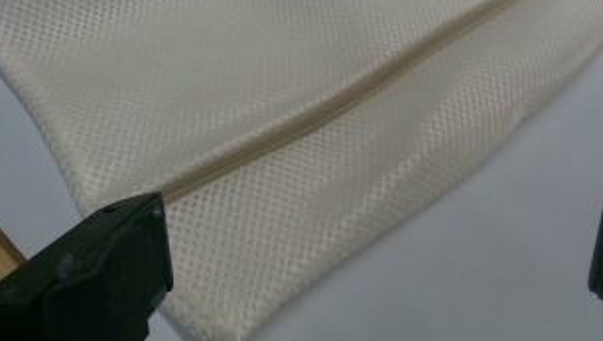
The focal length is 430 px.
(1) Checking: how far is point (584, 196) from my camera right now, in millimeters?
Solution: 197 millimeters
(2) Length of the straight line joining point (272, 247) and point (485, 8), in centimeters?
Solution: 22 centimeters
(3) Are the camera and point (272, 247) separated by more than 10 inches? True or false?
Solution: False
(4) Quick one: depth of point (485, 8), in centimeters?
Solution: 28 centimeters
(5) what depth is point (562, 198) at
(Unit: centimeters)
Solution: 20 centimeters
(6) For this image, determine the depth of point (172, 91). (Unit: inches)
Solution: 9 inches
